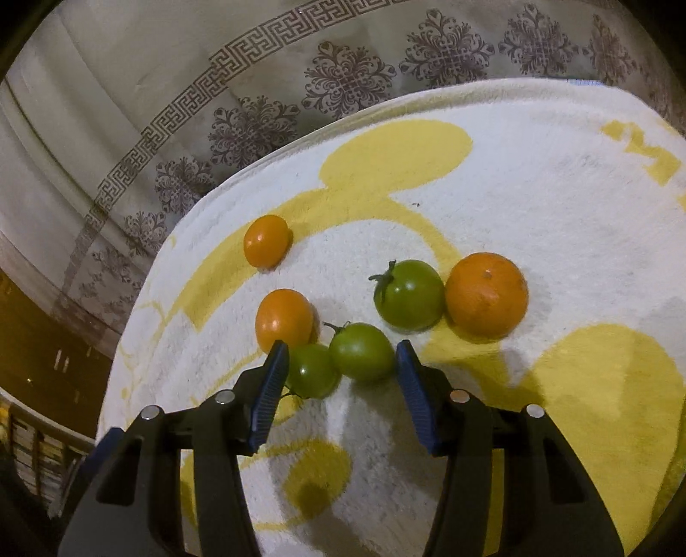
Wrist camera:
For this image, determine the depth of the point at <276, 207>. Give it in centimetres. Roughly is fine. 25 cm
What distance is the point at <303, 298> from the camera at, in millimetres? 149 mm
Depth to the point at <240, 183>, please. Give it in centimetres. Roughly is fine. 33 cm
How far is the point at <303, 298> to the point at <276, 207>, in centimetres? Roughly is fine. 14 cm
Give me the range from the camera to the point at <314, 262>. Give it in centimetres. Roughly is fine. 19 cm
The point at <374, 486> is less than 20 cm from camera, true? yep
